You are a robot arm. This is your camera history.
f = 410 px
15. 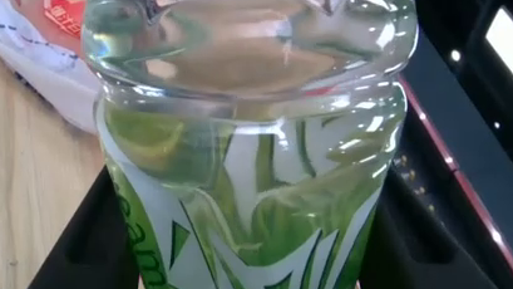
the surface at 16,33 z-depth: 10.8 in
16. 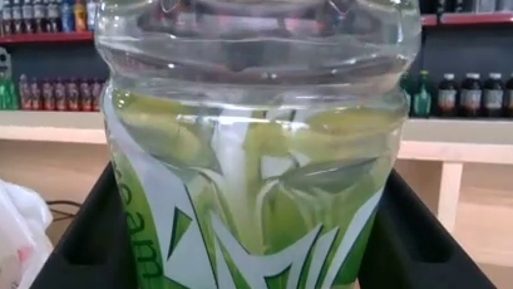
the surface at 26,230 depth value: 17.2 in
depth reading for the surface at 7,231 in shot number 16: 17.4 in
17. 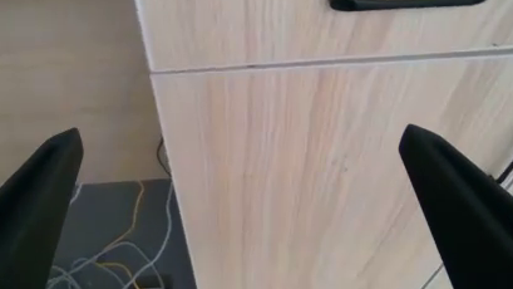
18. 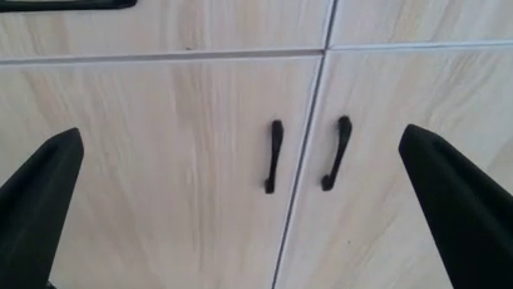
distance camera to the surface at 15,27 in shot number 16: 77.5 in
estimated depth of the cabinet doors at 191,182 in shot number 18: 21.8 in
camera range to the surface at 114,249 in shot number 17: 48.1 in
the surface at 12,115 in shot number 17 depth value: 42.8 in
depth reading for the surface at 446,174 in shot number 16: 17.7 in
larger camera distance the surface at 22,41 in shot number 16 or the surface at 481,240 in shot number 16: the surface at 22,41 in shot number 16
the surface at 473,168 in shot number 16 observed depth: 20.5 in
